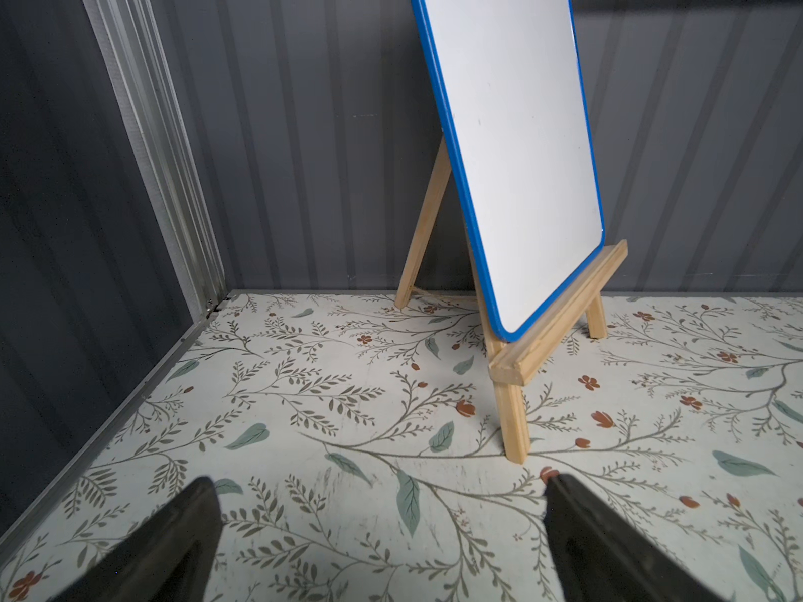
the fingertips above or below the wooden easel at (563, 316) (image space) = below
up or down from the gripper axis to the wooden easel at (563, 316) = down
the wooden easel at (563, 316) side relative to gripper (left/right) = right
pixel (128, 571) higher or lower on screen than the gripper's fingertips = lower
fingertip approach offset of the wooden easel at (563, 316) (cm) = 14.0
